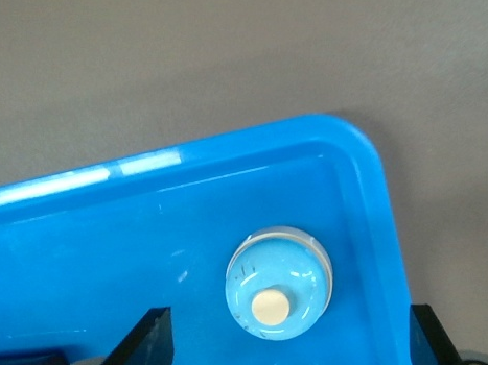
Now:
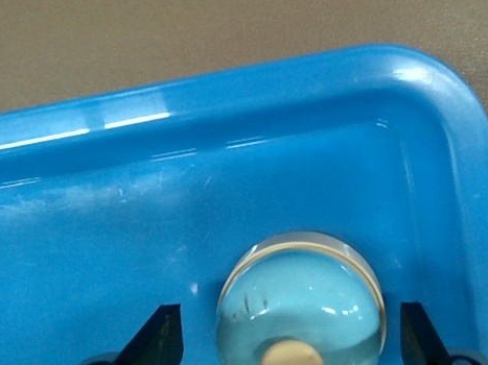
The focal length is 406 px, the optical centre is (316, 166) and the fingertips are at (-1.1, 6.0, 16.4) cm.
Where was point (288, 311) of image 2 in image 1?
[269, 273]
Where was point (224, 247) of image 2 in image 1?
[228, 238]
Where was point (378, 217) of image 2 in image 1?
[323, 211]
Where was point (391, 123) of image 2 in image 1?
[326, 156]
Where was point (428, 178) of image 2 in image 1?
[350, 189]
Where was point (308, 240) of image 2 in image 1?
[281, 231]
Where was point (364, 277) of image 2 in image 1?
[317, 253]
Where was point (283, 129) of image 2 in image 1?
[261, 163]
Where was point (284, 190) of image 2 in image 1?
[265, 200]
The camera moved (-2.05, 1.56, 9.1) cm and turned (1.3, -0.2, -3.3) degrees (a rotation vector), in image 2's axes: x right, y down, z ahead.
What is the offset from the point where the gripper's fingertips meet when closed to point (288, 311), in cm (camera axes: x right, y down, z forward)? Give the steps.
Match in image 1: (269, 273)
Lens distortion: small
Without the rotation = (269, 273) rotated by (-1.3, 0.2, 3.3) degrees = (264, 280)
Shift in y = 280 - 311 = -31 px
Pixels from centre = 280 - 166 = 114 px
Depth = (focal length * move down - pixels from centre * move ahead) / shift = (406 * 1.56 - 114 * 9.1) / (-31) = (633.36 - 1037.4) / (-31) = -404.04 / (-31) = 13.0 cm
Right of the camera = (x - centre x) * depth / focal length = (288 - 316) * 13.0 / 406 = -0.9 cm
Down from the camera = (y - centre y) * depth / focal length = (311 - 166) * 13.0 / 406 = 4.6 cm
Offset = (right, down, depth) - fingertips = (-0.9, 4.6, 13.0) - (-1.1, 6.0, 16.4) = (0.2, -1.4, -3.4) cm
Is that point where the fingertips would close? maybe
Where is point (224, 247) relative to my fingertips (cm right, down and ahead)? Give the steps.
Match in image 1: (228, 238)
Lens distortion: small
Without the rotation = (228, 238) rotated by (-1.3, 0.2, 3.3) degrees = (225, 242)
Shift in y = 242 - 247 = -5 px, too small to triangulate
Depth by eye: about 16.5 cm
Right of the camera = (x - centre x) * depth / focal length = (224 - 316) * 16.5 / 406 = -3.7 cm
Down from the camera = (y - centre y) * depth / focal length = (247 - 166) * 16.5 / 406 = 3.3 cm
Offset = (right, down, depth) - fingertips = (-3.7, 3.3, 16.5) - (-1.1, 6.0, 16.4) = (-2.6, -2.7, 0.1) cm
Is that point where the fingertips would close? no
